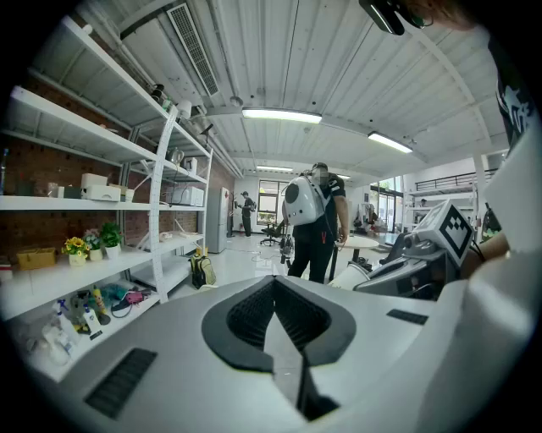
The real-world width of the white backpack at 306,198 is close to 32 cm.
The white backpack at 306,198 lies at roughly 96 cm from the camera.
